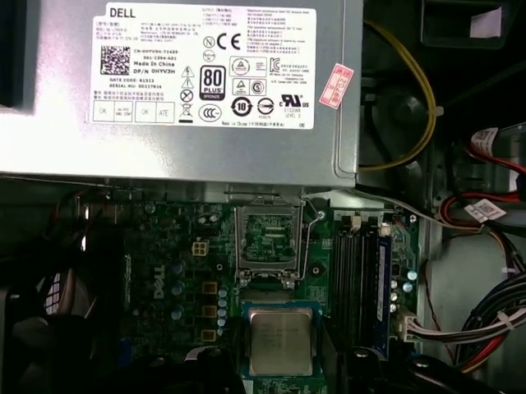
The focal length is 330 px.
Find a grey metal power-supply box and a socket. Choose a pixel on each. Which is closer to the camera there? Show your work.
Grey metal power-supply box: at (48, 148), depth ≈ 11.1 cm
Socket: at (265, 239), depth ≈ 25.4 cm
Depths: 11.1 < 25.4
Closer: grey metal power-supply box
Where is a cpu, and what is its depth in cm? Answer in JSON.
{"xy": [281, 341], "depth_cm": 15.1}
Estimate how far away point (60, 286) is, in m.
0.16
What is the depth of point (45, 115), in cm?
11.1
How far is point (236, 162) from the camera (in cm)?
11.2
